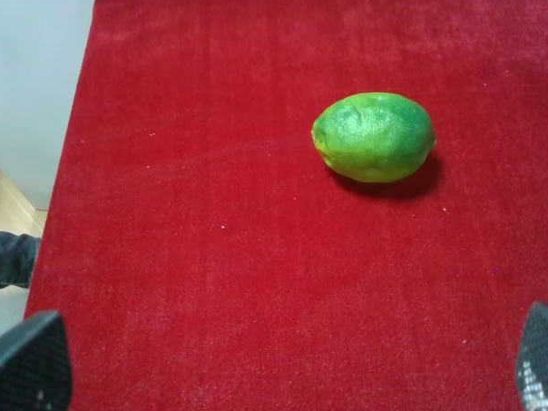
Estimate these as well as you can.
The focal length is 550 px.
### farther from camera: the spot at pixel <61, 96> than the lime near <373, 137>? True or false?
true

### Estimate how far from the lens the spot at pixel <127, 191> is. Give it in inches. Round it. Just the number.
16

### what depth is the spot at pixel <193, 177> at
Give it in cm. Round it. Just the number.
42

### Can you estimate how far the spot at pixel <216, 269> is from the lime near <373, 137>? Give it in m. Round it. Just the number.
0.14

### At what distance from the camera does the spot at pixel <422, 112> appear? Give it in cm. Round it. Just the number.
37

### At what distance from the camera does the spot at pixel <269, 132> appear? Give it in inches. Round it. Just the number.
17

